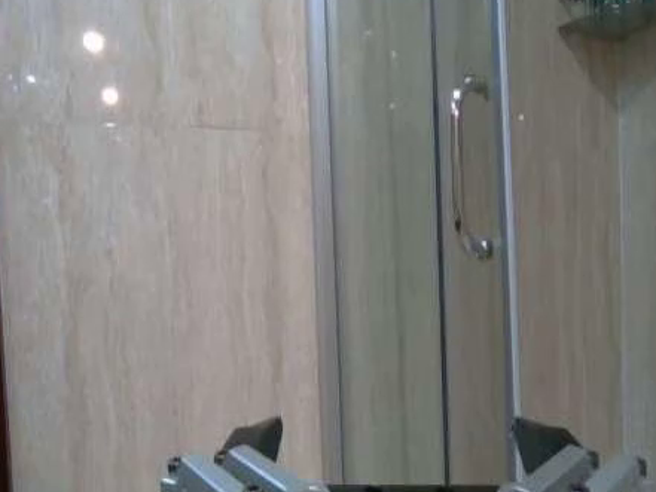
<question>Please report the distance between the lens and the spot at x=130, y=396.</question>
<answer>84.2 centimetres</answer>
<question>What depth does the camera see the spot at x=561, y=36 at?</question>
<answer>117.4 centimetres</answer>
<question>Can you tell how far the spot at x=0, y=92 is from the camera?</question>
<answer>79.4 centimetres</answer>
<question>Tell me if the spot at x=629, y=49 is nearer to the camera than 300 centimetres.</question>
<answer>Yes</answer>
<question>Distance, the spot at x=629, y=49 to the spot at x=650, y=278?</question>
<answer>44.9 centimetres</answer>
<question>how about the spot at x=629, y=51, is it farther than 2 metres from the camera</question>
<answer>No</answer>
